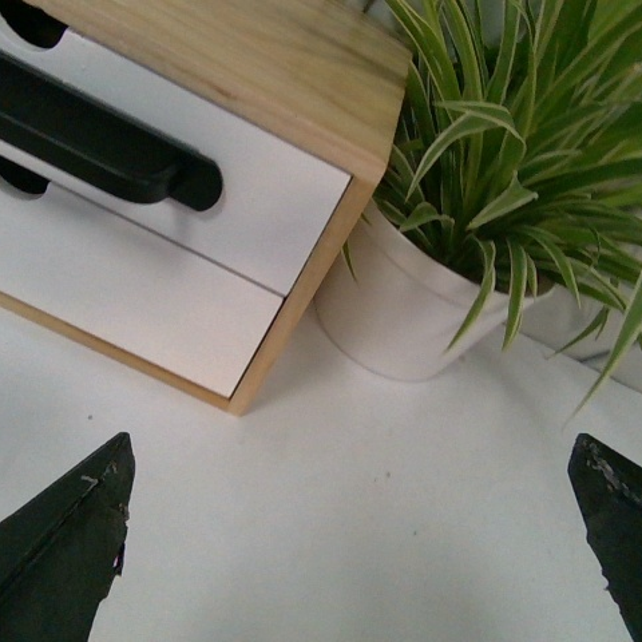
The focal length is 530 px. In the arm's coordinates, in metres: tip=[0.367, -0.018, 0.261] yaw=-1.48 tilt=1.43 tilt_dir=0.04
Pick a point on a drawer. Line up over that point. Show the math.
Drawer: at (273, 216)
Where the gripper would land: below the picture
Offset right in the picture ~ -0.003 m
Offset up in the picture ~ 0.177 m
Picture right, in the arm's axes = (cos(yaw), sin(yaw)) = (cos(-1.48), sin(-1.48)) = (0.091, -0.996)
Picture up, in the arm's axes = (-sin(yaw), cos(yaw)) = (0.996, 0.091)
Move = offset right * picture right + offset up * picture up = -0.003 * (0.091, -0.996) + 0.177 * (0.996, 0.091) = (0.176, 0.019) m
New position = tip + move = (0.367, -0.018) + (0.176, 0.019) = (0.543, 0.001) m
Distance to move = sqrt(0.176**2 + 0.019**2) = 0.177 m
Lined up to begin with (within 0.02 m)? 0.177 >= 0.02, so no
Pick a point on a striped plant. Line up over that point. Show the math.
Striped plant: at (486, 167)
Where the gripper would land: below the picture
Offset right in the picture ~ 0.134 m
Offset up in the picture ~ 0.292 m
Picture right, in the arm's axes = (cos(yaw), sin(yaw)) = (cos(-1.48), sin(-1.48)) = (0.091, -0.996)
Picture up, in the arm's axes = (-sin(yaw), cos(yaw)) = (0.996, 0.091)
Move = offset right * picture right + offset up * picture up = 0.134 * (0.091, -0.996) + 0.292 * (0.996, 0.091) = (0.303, -0.107) m
New position = tip + move = (0.367, -0.018) + (0.303, -0.107) = (0.670, -0.125) m
Distance to move = sqrt(0.303**2 + (-0.107)**2) = 0.321 m
Lined up to begin with (within 0.02 m)? 0.321 >= 0.02, so no
